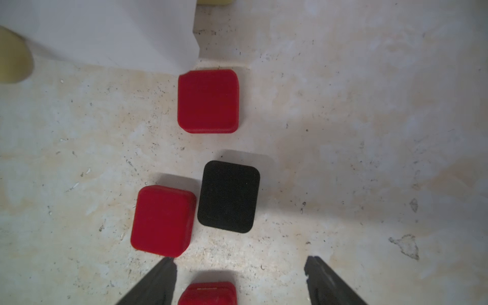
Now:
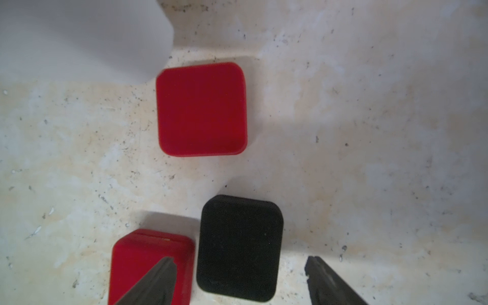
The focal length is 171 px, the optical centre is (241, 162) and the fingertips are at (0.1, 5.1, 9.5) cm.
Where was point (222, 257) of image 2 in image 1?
[216, 199]
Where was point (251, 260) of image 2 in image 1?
[236, 201]
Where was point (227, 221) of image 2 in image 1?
[221, 175]
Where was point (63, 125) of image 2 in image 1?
[104, 107]
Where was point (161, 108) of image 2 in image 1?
[180, 97]
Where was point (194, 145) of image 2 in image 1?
[201, 122]
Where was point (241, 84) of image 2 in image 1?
[236, 85]
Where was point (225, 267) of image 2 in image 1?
[218, 206]
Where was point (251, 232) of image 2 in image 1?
[237, 182]
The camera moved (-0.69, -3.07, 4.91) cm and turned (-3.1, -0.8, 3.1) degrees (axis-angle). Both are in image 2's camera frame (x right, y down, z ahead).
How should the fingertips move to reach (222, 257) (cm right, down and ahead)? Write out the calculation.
In image 1: (216, 199)
Lens distortion: small
Corrected for the turn = (216, 199) rotated by (3.1, 0.8, -3.1) degrees = (220, 191)
Disparity in y = 191 - 257 = -66 px
Pixels from centre = 191 - 162 = 29 px
Depth = (focal length * move down - pixels from centre * move ahead) / disparity = (171 * (-3.07) - 29 * 4.91) / (-66) = (-524.97 - 142.39) / (-66) = -667.36 / (-66) = 10.1 cm
Right of the camera ~ -1.1 cm
Down from the camera ~ 5.2 cm
From the fingertips = (right, down, depth) - fingertips = (-1.1, 5.2, 10.1) - (0.1, 5.1, 9.5) = (-1.2, 0.1, 0.6) cm
Between the fingers? yes
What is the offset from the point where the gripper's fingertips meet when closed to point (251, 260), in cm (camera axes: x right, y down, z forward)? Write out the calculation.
In image 1: (236, 201)
Lens distortion: small
Corrected for the turn = (236, 201) rotated by (3.1, 0.8, -3.1) degrees = (240, 192)
Disparity in y = 192 - 260 = -68 px
Pixels from centre = 192 - 162 = 30 px
Depth = (focal length * move down - pixels from centre * move ahead) / disparity = (171 * (-3.07) - 30 * 4.91) / (-68) = (-524.97 - 147.3) / (-68) = -672.27 / (-68) = 9.9 cm
Right of the camera ~ 0.6 cm
Down from the camera ~ 5.3 cm
From the fingertips = (right, down, depth) - fingertips = (0.6, 5.3, 9.9) - (0.1, 5.1, 9.5) = (0.5, 0.2, 0.4) cm
Between the fingers? yes
